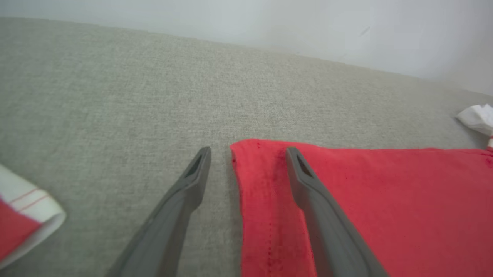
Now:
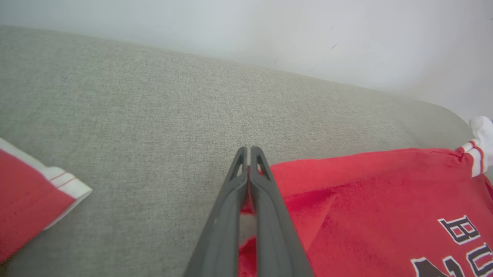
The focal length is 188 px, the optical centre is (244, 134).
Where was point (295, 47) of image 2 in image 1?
[320, 35]
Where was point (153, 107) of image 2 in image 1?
[158, 95]
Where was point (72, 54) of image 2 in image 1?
[70, 40]
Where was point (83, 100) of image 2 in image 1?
[74, 88]
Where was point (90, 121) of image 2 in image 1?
[79, 113]
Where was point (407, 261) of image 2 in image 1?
out of view
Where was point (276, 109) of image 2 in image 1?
[310, 97]
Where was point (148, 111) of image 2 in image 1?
[152, 100]
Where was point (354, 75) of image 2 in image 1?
[385, 66]
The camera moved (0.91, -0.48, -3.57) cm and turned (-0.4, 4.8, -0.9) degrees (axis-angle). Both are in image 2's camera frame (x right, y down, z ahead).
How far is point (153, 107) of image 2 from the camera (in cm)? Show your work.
Match in image 1: (158, 95)
Lens distortion: small
With the camera's turn undone = (158, 95) rotated by (0.4, -4.8, 0.9) degrees = (139, 90)
Parallax in y = 90 - 107 = -17 px
Pixels from centre = 90 - 134 = -44 px
Depth = (focal length * move down - pixels from centre * move ahead) / parallax = (188 * (-0.48) - (-44) * (-3.57)) / (-17) = (-90.24 - 157.08) / (-17) = -247.32 / (-17) = 14.5 cm
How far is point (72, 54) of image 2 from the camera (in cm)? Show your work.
Match in image 1: (70, 40)
Lens distortion: too large to triangulate
Estimated depth: about 16.7 cm
